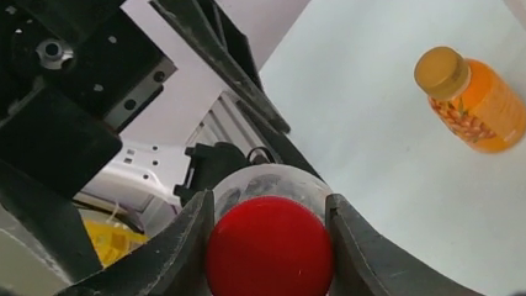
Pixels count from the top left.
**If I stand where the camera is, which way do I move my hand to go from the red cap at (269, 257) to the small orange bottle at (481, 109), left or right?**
Right.

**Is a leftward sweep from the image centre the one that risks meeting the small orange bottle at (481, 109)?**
No.

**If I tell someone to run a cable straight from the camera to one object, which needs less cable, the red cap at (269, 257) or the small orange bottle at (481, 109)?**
The red cap.

